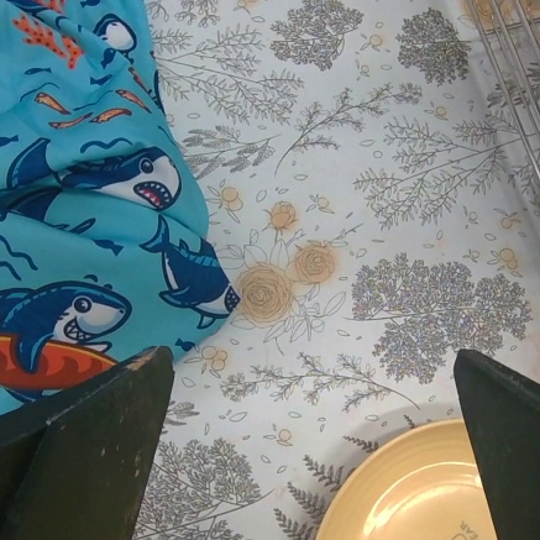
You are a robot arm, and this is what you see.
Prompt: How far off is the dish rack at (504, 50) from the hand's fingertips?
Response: 13.6 inches.

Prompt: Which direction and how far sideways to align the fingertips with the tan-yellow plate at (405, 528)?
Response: Right by 2.3 inches.

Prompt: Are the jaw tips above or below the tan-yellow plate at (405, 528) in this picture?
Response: Above.

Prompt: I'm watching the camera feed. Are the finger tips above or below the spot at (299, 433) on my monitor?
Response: Above.

